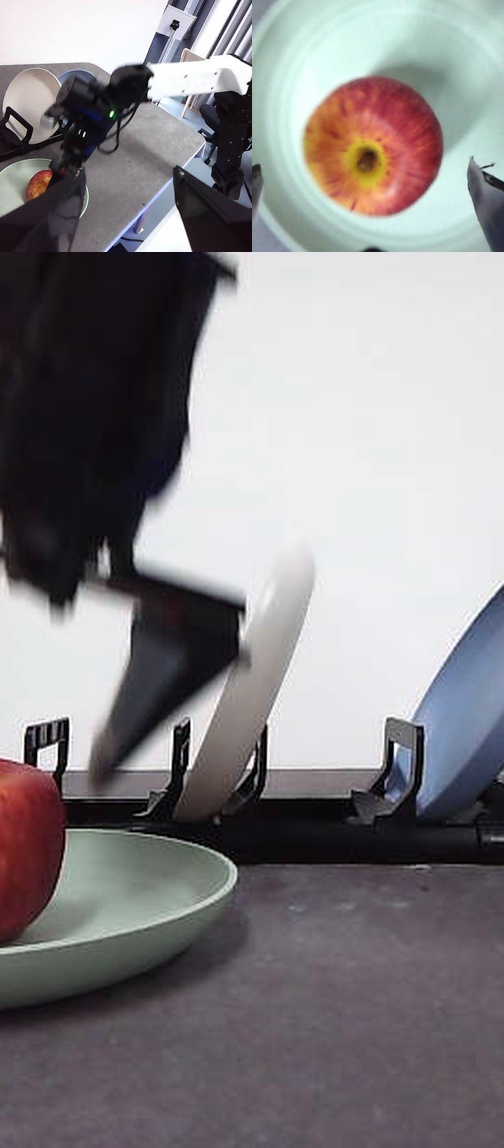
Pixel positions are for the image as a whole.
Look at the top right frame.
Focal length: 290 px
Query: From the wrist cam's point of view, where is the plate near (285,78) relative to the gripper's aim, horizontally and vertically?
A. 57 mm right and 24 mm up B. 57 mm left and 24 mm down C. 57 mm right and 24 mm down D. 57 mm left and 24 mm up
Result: D.
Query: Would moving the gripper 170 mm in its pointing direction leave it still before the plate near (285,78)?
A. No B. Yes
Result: A.
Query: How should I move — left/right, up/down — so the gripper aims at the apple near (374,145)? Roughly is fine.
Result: 3 mm right and 14 mm up
